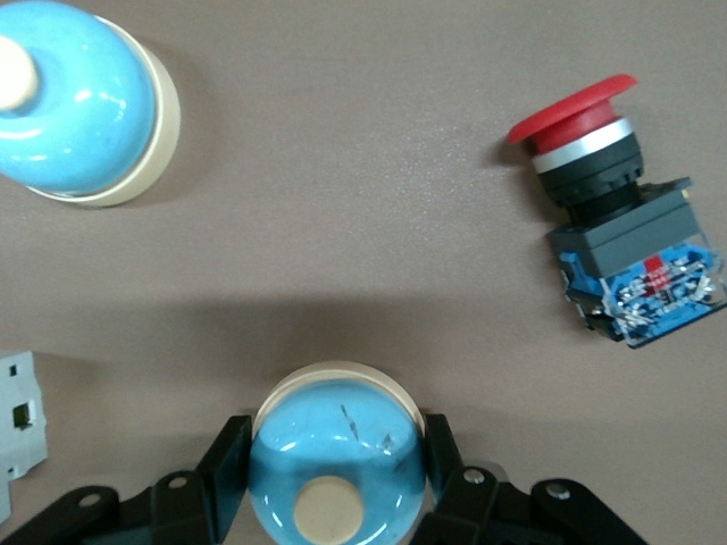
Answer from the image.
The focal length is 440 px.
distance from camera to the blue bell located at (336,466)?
125 millimetres.
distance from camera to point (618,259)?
128 millimetres.
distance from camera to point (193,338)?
163 millimetres.
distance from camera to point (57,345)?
164 millimetres.
